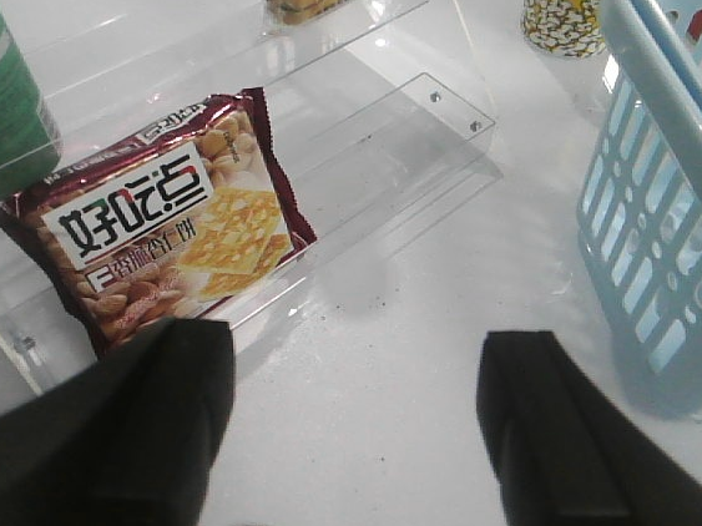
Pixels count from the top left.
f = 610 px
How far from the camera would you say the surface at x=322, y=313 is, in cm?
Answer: ~40.1 cm
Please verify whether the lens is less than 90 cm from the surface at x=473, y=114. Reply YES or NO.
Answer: YES
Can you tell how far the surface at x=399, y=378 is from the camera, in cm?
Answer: ~37.6 cm
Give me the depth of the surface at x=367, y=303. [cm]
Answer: ~40.5 cm
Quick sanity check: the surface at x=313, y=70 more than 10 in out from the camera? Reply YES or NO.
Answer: YES
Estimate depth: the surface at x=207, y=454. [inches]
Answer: ~3.8 in
